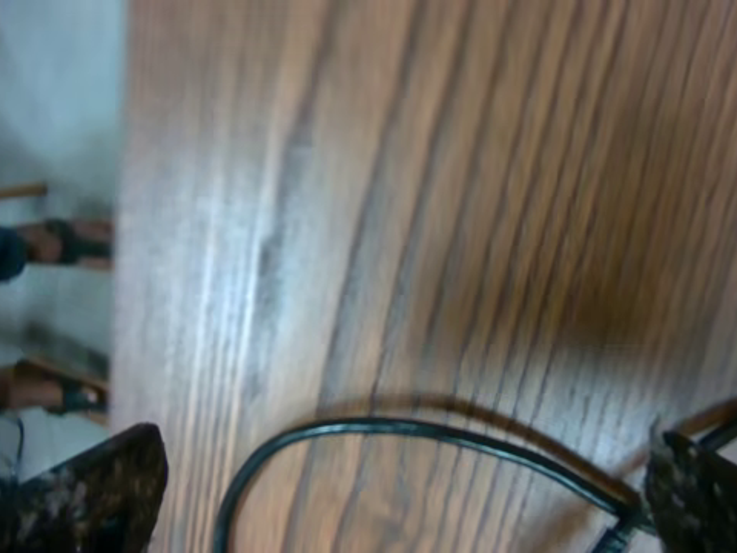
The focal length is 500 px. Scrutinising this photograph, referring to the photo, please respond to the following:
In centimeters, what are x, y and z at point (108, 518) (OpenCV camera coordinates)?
(-4.2, 3.9, 8.3)

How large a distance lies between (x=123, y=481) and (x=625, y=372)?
0.391 feet

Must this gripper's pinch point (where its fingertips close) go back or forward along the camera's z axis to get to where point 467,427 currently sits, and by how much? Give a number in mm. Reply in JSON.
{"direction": "forward", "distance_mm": 51}

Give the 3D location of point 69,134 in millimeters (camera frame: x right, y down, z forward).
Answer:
(-580, -278, 1021)

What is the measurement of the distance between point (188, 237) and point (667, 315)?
0.142 m

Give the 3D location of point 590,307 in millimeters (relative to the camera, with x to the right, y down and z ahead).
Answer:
(60, 9, 130)

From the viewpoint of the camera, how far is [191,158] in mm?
157

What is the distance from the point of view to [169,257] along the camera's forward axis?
0.165m

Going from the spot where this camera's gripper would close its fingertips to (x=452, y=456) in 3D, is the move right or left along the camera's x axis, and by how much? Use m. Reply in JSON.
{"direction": "right", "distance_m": 0.018}

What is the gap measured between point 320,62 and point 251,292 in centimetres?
7.1

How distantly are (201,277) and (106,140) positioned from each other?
0.984m

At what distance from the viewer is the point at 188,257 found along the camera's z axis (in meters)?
0.163

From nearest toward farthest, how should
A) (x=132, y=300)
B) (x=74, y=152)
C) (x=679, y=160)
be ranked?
(x=679, y=160) < (x=132, y=300) < (x=74, y=152)

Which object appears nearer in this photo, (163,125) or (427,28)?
(427,28)

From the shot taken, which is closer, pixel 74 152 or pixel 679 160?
pixel 679 160

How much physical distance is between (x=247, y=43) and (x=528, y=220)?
0.094m

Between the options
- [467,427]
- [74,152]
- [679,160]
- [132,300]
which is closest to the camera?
[679,160]

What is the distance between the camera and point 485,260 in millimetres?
136

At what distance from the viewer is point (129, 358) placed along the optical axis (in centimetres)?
17.6

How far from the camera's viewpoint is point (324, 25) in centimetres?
13.8

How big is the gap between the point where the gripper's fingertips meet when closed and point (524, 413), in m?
0.059

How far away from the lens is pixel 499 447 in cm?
14.2

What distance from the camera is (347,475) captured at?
0.525 ft

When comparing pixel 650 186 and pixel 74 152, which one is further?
pixel 74 152

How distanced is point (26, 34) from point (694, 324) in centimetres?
125.1

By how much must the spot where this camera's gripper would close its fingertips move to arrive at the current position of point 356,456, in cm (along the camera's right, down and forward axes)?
(-1.1, 2.3, 6.3)

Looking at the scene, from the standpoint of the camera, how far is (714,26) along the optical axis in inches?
4.37
